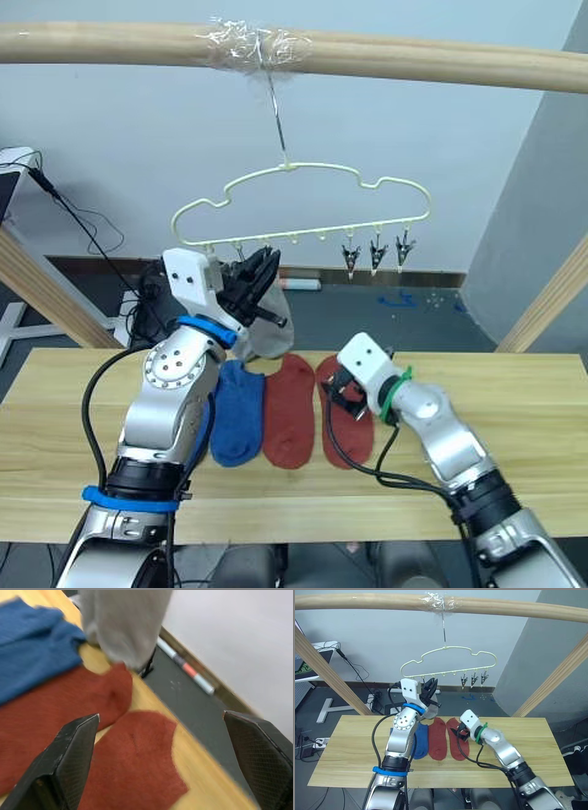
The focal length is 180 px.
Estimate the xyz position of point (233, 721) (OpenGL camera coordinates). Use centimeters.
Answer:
(4.5, -1.1, -9.2)

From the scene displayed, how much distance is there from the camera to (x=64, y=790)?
6.0cm

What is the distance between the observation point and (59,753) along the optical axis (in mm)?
63

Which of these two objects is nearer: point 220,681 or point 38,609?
point 38,609

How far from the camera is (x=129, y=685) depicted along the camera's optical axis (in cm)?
20.6

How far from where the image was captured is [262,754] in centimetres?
6.9

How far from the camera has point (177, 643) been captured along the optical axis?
1.153 m

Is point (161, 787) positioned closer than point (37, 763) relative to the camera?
No

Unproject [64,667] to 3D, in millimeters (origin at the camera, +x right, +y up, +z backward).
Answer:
(-97, 37, -209)

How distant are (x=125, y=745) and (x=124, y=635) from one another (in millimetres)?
131

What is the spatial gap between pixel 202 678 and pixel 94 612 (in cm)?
100.8

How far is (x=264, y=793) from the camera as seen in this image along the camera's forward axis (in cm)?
6.8

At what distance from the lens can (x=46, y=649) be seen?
0.726 feet

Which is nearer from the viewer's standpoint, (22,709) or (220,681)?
(22,709)

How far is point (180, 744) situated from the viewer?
0.181 metres

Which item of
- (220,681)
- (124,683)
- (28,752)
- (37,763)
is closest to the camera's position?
(37,763)

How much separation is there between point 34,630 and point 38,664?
0.061 m

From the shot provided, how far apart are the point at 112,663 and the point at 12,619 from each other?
149mm

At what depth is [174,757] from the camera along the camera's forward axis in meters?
0.171

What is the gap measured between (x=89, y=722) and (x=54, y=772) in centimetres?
3.3

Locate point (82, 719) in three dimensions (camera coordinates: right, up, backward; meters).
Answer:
(-0.031, -0.010, -0.086)

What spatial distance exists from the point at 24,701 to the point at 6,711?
18mm

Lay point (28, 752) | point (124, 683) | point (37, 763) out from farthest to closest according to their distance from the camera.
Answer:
point (124, 683) > point (28, 752) > point (37, 763)
